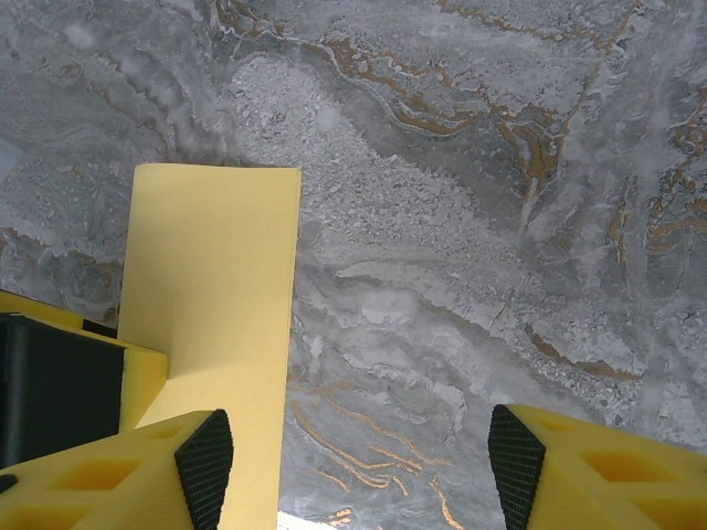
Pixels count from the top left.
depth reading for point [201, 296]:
0.21 m
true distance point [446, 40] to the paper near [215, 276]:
0.15 m
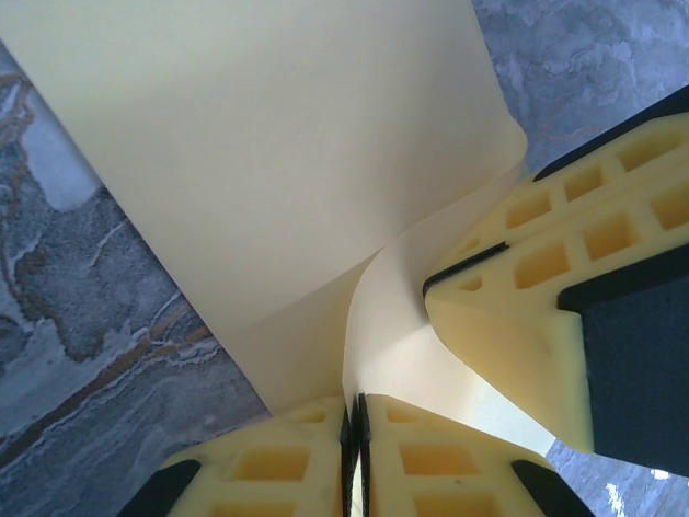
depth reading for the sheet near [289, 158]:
0.08 m
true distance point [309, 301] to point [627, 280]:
0.06 m
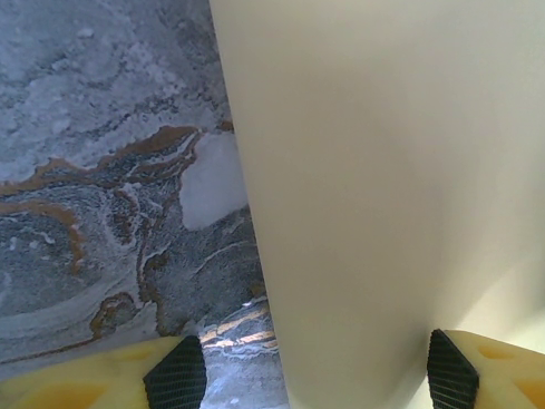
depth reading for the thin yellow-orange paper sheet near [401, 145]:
0.09 m
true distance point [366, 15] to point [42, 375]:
0.08 m
